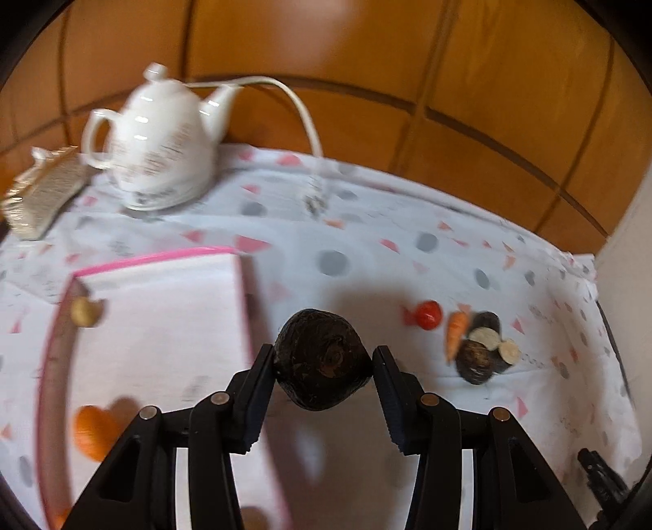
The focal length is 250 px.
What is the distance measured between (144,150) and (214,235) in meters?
0.136

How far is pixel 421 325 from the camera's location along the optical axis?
0.218 m

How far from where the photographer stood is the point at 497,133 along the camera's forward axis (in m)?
0.289

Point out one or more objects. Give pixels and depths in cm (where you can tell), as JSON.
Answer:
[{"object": "carrot", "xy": [454, 332], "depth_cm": 21.1}, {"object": "small tan fruit", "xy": [84, 312]}, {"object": "large dark round fruit", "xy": [322, 359], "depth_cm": 9.7}, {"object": "gold tissue box", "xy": [39, 196]}, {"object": "wooden panelled wall", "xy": [408, 82], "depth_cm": 26.0}, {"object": "pink-rimmed tray", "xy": [241, 294], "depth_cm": 17.7}]

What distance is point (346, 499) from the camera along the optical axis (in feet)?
0.383

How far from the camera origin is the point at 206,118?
0.756ft

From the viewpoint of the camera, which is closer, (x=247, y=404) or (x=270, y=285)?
(x=247, y=404)

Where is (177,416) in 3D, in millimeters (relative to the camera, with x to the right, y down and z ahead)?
(-49, 44, 65)

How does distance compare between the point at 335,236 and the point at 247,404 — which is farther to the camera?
the point at 335,236

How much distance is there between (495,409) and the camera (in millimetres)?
62

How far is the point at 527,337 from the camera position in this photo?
248mm

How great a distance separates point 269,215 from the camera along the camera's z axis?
285 mm

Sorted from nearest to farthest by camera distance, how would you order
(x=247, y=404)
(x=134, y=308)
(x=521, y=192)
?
1. (x=247, y=404)
2. (x=134, y=308)
3. (x=521, y=192)

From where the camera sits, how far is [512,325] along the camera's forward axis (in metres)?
0.257

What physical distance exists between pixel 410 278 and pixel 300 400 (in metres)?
0.202

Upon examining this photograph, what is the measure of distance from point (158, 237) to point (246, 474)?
0.248 metres

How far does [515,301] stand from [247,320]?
0.354 meters

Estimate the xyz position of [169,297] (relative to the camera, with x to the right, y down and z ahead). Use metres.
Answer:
(-0.135, 0.012, 0.189)
